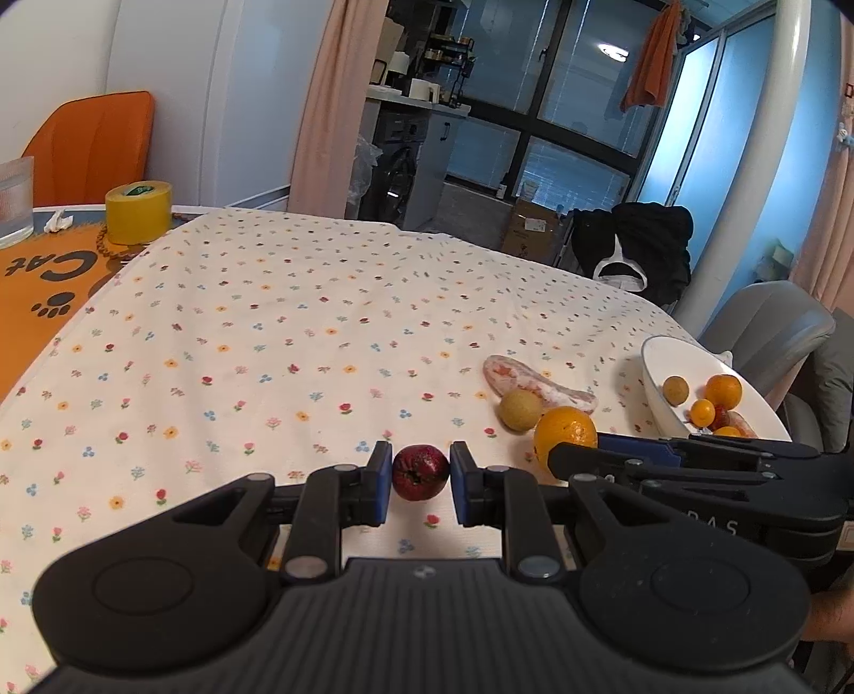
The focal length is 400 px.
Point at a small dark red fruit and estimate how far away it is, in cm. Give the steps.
Pixel: (420, 473)
Edges: (420, 444), (420, 501)
Size in pixels = 501 - 444 = 57 px
Actual size ≈ 2.1 cm
Depth = focal length · actual size / size in pixels = 400 · 2.1 / 57 = 14.7 cm
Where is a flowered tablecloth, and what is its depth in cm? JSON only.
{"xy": [267, 331], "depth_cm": 26.1}
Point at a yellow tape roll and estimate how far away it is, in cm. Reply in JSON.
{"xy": [139, 211], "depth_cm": 30.6}
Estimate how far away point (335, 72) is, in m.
0.90
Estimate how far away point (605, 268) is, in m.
1.13
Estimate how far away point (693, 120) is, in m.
1.36
